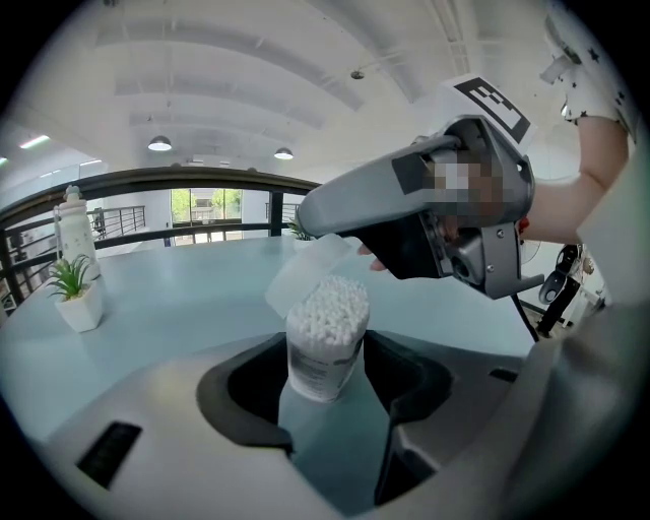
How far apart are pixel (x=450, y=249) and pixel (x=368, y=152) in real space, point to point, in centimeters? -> 423.1 cm
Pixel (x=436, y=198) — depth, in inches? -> 2.5 in
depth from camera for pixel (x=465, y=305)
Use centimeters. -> 23.0 cm
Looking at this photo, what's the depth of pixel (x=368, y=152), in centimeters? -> 326.4 cm
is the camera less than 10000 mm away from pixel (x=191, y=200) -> yes
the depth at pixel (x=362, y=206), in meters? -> 0.077 m
